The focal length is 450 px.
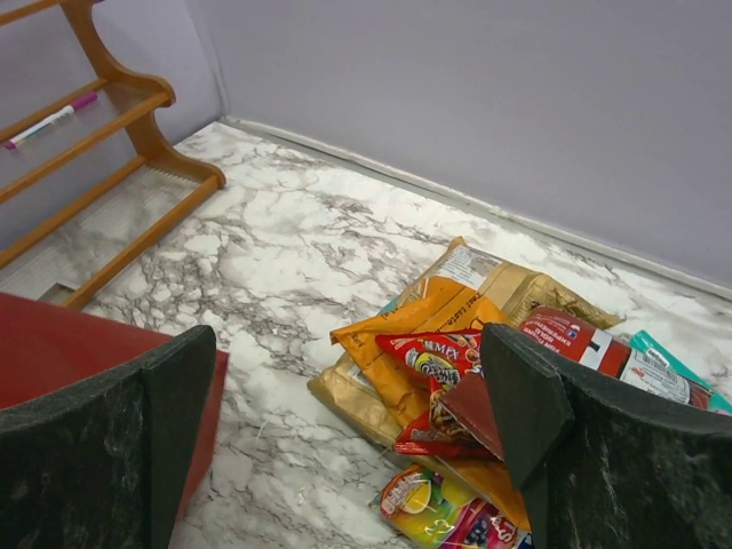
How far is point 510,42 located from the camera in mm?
496

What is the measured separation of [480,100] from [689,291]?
33.7 cm

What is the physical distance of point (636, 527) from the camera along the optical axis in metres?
0.070

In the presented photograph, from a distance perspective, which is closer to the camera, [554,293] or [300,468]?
[300,468]

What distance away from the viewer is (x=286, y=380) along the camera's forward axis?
483 millimetres

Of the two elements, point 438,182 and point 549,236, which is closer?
point 549,236

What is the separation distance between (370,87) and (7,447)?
26.32 inches

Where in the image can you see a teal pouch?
(663, 359)

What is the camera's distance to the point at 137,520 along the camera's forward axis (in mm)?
97

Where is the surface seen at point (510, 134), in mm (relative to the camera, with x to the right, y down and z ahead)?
(181, -181, 570)

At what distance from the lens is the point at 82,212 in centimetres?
71.3

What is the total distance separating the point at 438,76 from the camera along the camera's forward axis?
577mm

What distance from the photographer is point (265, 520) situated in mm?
390

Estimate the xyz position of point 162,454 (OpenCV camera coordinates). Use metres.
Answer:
(-0.050, 0.043, 0.109)

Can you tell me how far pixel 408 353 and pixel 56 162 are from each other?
0.470 m

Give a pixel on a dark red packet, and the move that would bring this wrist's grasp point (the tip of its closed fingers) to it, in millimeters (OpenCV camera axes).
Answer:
[572, 337], offset (188, 36, 248)

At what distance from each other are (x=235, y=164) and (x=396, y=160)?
0.917 ft

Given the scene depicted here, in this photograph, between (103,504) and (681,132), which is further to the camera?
(681,132)

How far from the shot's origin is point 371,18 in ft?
1.903

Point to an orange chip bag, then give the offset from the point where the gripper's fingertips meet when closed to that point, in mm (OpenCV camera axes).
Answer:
(423, 319), offset (59, 22, 275)
